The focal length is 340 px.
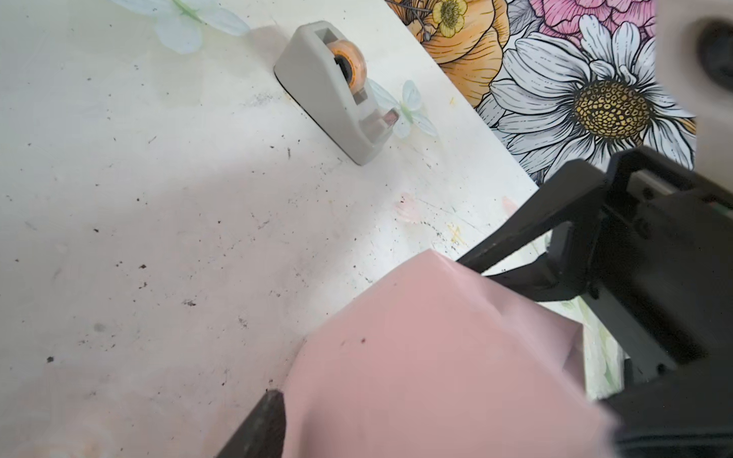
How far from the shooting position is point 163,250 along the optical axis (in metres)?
0.200

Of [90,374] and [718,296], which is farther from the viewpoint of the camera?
[90,374]

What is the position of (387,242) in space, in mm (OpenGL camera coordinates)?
(18, -11, -300)

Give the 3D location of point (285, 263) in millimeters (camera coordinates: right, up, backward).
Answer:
(-56, -21, -239)

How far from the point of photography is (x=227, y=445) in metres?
0.076

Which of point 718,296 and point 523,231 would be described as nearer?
point 718,296

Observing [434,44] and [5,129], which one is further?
[434,44]

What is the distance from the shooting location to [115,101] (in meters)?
0.221

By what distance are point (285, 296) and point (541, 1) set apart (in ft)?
1.751

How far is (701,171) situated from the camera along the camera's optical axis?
11.8 centimetres

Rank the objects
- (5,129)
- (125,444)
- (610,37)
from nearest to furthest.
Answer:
1. (125,444)
2. (5,129)
3. (610,37)

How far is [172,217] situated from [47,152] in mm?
67

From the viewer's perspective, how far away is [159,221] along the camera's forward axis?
0.206m

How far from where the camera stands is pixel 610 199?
0.458ft

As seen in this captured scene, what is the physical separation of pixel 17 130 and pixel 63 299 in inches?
3.65

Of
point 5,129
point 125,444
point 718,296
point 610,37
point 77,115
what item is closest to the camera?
point 718,296

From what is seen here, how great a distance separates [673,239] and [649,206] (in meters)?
0.013

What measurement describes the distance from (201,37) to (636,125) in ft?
1.929

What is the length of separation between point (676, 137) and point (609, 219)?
0.506 meters

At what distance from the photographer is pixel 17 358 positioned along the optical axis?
0.498 ft

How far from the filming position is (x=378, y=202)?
1.037 feet

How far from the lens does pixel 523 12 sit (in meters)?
0.498

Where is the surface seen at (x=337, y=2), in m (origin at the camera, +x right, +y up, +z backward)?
(-0.037, 0.278, -0.436)
